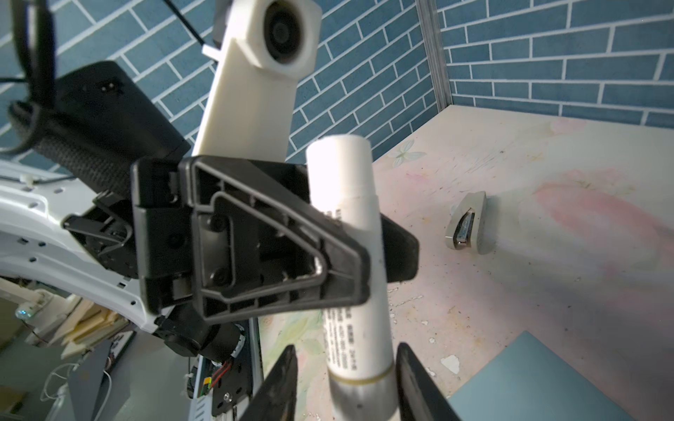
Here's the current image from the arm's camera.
more distant of the surface at [237, 391] / the surface at [488, 29]: surface at [488, 29]
camera distance difference the surface at [359, 20] vs the surface at [485, 286] (cm): 25.6
the surface at [144, 374] z distance from camera (cm): 52.1
